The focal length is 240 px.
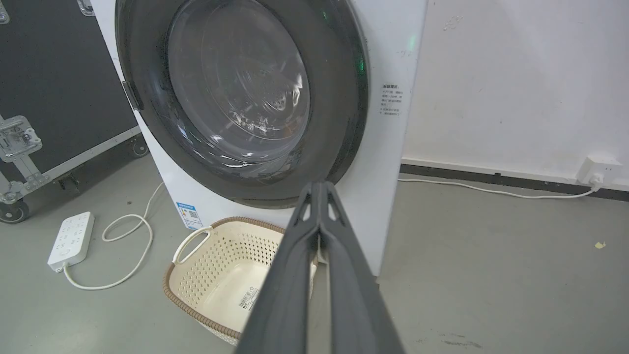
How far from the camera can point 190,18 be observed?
41.4cm

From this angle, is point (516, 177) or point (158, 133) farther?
point (516, 177)

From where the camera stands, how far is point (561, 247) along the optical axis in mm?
672

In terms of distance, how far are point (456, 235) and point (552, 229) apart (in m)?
0.308

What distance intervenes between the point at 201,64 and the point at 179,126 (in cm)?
14.1

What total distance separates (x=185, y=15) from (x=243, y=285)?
0.614 metres

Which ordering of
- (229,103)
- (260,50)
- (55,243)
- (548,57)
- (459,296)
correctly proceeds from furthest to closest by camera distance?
(55,243)
(548,57)
(459,296)
(229,103)
(260,50)

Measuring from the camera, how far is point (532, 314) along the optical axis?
53.1 cm

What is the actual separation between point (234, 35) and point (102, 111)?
3.276 ft

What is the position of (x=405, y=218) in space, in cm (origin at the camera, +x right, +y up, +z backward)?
(31.6, -14.9, -81.8)

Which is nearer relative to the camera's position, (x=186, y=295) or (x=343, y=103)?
(x=343, y=103)

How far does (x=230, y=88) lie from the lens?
0.487 meters

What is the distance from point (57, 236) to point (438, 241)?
51.62 inches

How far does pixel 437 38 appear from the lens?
744mm

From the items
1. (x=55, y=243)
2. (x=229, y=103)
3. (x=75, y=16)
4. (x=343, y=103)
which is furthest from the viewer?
(x=75, y=16)

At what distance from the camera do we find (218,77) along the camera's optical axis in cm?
48.1

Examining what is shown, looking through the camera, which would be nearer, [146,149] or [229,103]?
[229,103]

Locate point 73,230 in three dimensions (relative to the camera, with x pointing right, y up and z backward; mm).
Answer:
(-841, -195, -810)

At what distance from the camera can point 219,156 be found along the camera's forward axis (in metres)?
0.535

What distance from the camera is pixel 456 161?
93.0 centimetres

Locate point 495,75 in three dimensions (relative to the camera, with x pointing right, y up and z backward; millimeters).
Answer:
(581, 316, -744)

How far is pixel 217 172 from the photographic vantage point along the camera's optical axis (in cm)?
53.4

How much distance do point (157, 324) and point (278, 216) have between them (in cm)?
38.8
